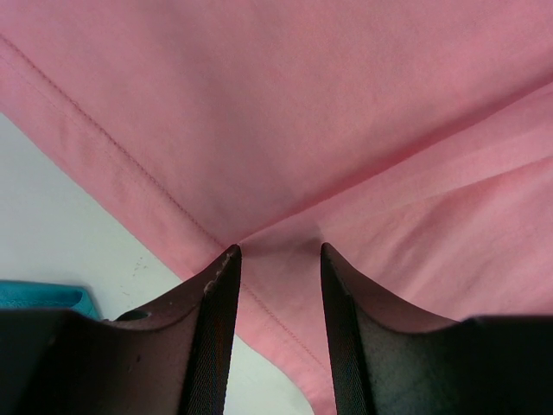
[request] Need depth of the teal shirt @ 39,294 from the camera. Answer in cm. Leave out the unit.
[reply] 17.8
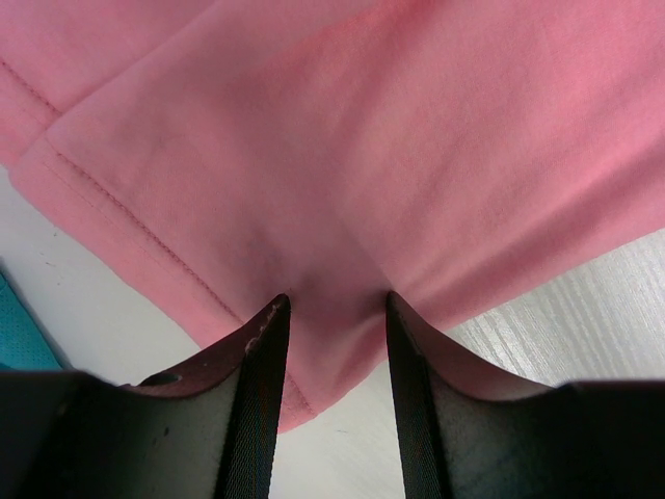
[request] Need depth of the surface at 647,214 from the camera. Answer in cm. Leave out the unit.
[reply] 12.6
